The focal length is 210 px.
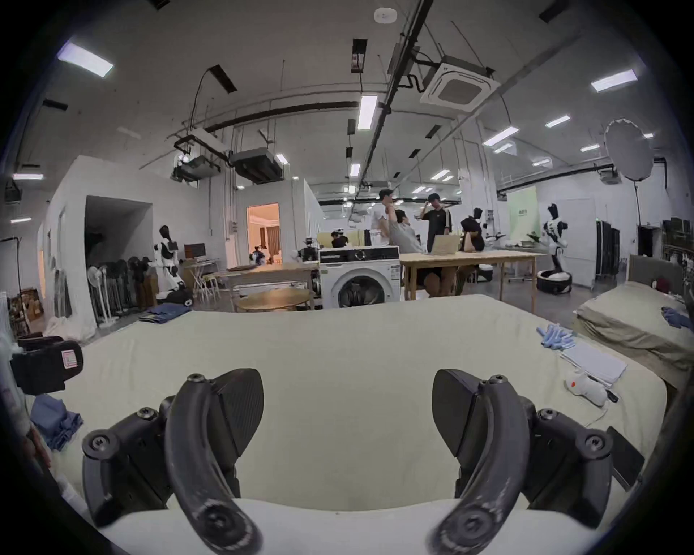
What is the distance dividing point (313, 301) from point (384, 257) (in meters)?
0.742

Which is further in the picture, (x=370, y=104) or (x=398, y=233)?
(x=370, y=104)

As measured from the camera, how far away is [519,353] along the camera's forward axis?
41.1 centimetres

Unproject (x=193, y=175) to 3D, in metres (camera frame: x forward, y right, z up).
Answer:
(4.374, -4.434, 2.965)

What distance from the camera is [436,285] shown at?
2.072m

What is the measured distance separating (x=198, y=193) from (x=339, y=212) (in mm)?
5780

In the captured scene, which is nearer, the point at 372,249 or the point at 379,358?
the point at 379,358

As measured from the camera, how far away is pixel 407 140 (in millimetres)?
7057

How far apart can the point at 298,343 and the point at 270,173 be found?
235.88 inches

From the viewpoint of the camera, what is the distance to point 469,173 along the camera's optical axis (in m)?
5.299

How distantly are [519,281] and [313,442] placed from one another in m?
5.011

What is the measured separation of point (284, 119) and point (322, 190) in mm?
3798

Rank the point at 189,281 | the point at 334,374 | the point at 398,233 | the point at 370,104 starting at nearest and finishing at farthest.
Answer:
the point at 334,374, the point at 398,233, the point at 370,104, the point at 189,281

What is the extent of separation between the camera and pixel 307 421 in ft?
1.010

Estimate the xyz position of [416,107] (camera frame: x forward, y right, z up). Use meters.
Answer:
(4.738, 2.166, 5.314)

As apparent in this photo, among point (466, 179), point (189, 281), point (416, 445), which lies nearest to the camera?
point (416, 445)

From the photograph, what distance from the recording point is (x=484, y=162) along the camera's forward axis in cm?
513.2

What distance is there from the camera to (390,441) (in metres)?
0.253

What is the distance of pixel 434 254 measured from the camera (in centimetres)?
179.9

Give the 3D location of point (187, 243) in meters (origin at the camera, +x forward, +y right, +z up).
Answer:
(4.442, -4.339, 0.928)

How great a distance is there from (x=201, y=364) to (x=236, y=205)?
6775 millimetres

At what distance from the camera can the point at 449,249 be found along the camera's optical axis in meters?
1.794

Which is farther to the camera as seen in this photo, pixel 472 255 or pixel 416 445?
pixel 472 255
